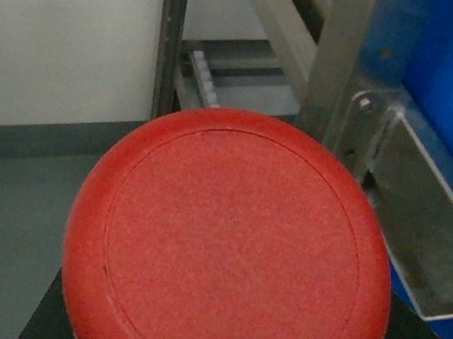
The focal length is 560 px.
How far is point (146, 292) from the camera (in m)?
0.061
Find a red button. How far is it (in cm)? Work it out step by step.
Pixel: (229, 263)
Edge pixels: (64, 257), (387, 257)
Size in the image = 387 - 64 = 323 px
Actual size: about 3.8 cm
Distance = focal length * actual size / size in the image = 560 * 3.8 / 323 = 6.6 cm
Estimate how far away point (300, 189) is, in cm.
6.8
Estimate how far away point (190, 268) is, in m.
0.063
